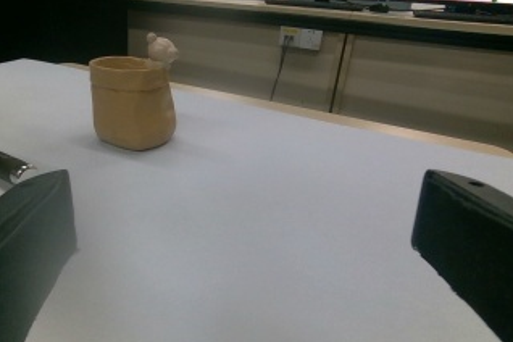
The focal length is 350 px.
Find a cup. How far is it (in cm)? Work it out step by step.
Location: (134, 112)
Edge pixels: (92, 105), (171, 100)
Size in pixels = √((171 - 92)² + (105 - 100)²) = 79 px
Physical size ≈ 7.7 cm
Depth = focal length · physical size / size in pixels = 350 · 7.7 / 79 = 34.1 cm
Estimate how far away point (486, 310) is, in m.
0.072
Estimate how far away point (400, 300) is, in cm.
19.3
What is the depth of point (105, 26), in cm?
143.0
